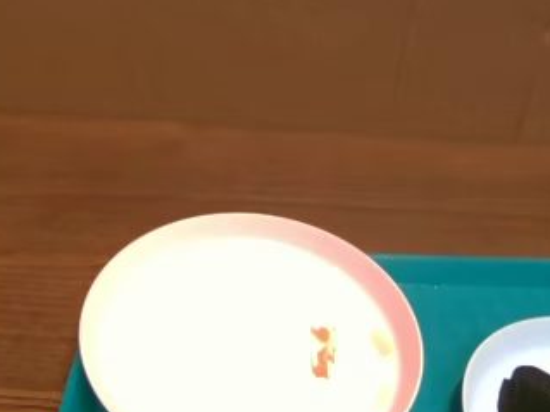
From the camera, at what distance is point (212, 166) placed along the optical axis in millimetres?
526

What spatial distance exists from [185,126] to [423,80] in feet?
0.850

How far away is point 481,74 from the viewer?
609mm

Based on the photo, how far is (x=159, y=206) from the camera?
45.8 cm

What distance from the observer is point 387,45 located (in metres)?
0.586

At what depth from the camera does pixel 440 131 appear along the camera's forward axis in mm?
640

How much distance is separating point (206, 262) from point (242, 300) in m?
0.036

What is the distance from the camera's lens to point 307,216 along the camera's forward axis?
467 mm

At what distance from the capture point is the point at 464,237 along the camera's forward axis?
464mm

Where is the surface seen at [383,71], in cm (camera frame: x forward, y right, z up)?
(60.0, 11.4, 14.3)

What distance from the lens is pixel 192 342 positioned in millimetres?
320

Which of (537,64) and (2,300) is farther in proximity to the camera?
(537,64)

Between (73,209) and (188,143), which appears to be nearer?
(73,209)

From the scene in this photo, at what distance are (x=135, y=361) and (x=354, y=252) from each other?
0.492ft

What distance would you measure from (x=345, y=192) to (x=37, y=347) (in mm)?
293

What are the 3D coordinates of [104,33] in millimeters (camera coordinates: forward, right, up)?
(560, -176, 178)

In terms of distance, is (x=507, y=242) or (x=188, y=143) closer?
(x=507, y=242)
